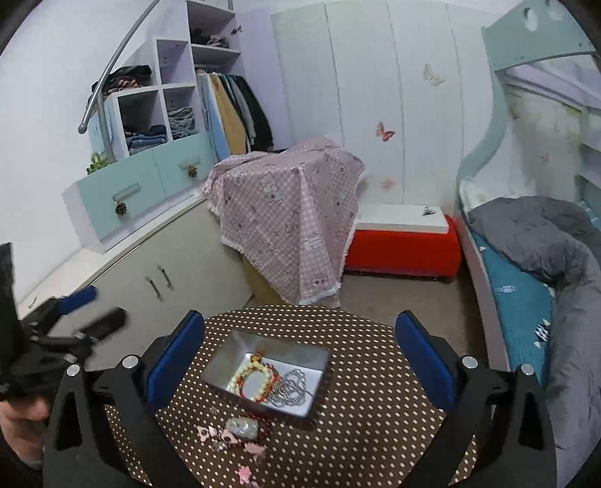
Need depth of point x=295, y=59 from the camera.
A. 120.9 centimetres
B. 67.1 centimetres
C. 37.3 centimetres
A
What's the range from the camera to point x=360, y=307?
A. 182.3 centimetres
B. 92.6 centimetres
C. 130.0 centimetres
D. 66.0 centimetres
C
Depth estimate for point x=421, y=158, please.
A. 61.9 centimetres
B. 129.7 centimetres
C. 569.8 centimetres
D. 271.8 centimetres
B
What's the z-distance of point x=161, y=184 from the camera?
A. 145.4 centimetres
B. 53.0 centimetres
C. 32.0 centimetres
D. 87.7 centimetres
D
From the camera, how far is point x=401, y=409?
A. 22.6 centimetres
B. 11.8 centimetres
A
Give me the depth of point x=265, y=342.
A. 30.1 centimetres
B. 15.0 centimetres
A
Estimate the camera's range to point x=126, y=155.
A. 35.4 centimetres
B. 8.9 centimetres
C. 70.4 centimetres
D. 17.8 centimetres
C
